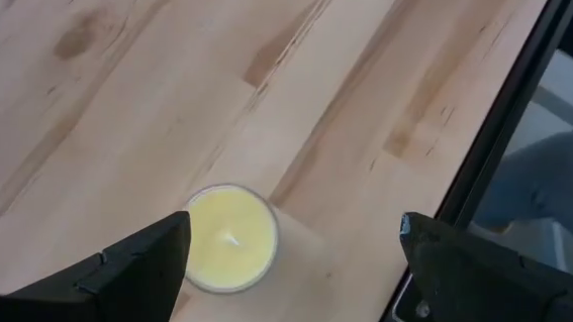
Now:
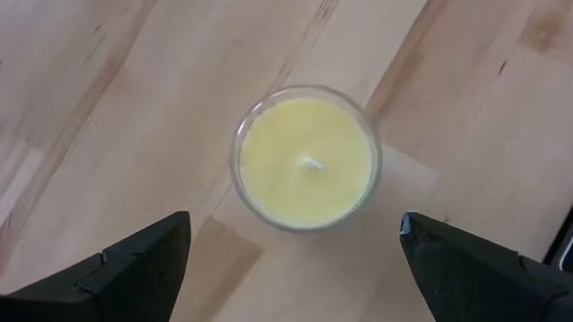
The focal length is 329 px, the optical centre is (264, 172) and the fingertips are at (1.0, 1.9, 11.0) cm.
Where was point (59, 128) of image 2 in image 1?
[4, 180]
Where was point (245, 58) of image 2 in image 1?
[185, 135]
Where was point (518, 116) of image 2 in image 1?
[380, 202]
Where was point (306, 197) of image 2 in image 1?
[226, 265]
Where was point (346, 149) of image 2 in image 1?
[256, 232]
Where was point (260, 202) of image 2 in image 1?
[191, 268]
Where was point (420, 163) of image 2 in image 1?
[314, 232]
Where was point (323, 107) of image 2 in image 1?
[242, 199]
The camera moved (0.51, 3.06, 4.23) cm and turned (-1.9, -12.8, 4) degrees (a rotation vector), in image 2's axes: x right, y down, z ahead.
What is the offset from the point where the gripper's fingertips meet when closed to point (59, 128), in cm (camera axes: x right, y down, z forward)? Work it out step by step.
In image 1: (4, 180)
Lens distortion: small
Corrected for the turn = (4, 180) rotated by (1.9, 12.8, -4) degrees = (108, 182)
Shift in y = 182 − 128 = 54 px
Pixels from centre = 182 − 172 = 10 px
Depth = (focal length × move down − pixels from centre × move ahead) / shift = (329 × 3.06 − 10 × 4.23) / 54 = (1006.74 − 42.3) / 54 = 964.44 / 54 = 17.9 cm
Right of the camera = (x − centre x) × depth / focal length = (59 − 264) × 17.9 / 329 = -11.2 cm
Down from the camera = (y − centre y) × depth / focal length = (128 − 172) × 17.9 / 329 = -2.4 cm
Offset = (right, down, depth) − fingertips = (-11.2, -2.4, 17.9) − (1.0, 1.9, 11.0) = (-12.2, -4.3, 6.9) cm
If I closed now, would that point be between the fingertips? no
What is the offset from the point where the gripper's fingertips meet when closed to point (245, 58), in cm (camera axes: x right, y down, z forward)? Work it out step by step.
In image 1: (185, 135)
Lens distortion: small
Corrected for the turn = (185, 135) rotated by (1.9, 12.8, -4) degrees = (257, 128)
Shift in y = 128 − 58 = 70 px
Pixels from centre = 128 − 172 = -44 px
Depth = (focal length × move down − pixels from centre × move ahead) / shift = (329 × 3.06 − (-44) × 4.23) / 70 = (1006.74 − (-186.12)) / 70 = 1192.86 / 70 = 17.0 cm
Right of the camera = (x − centre x) × depth / focal length = (245 − 264) × 17.0 / 329 = -1.0 cm
Down from the camera = (y − centre y) × depth / focal length = (58 − 172) × 17.0 / 329 = -5.9 cm
Offset = (right, down, depth) − fingertips = (-1.0, -5.9, 17.0) − (1.0, 1.9, 11.0) = (-2.0, -7.8, 6.0) cm
If I closed now, would that point be between the fingertips? no
